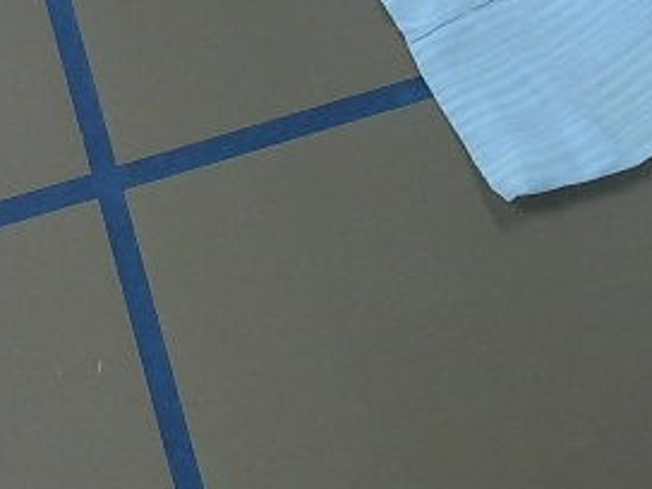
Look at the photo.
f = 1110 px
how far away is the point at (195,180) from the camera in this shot 43.4 centimetres
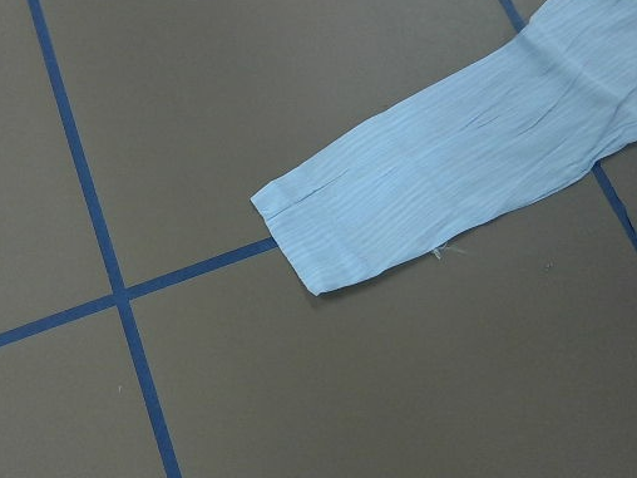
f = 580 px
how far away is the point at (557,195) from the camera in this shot 48.8 centimetres
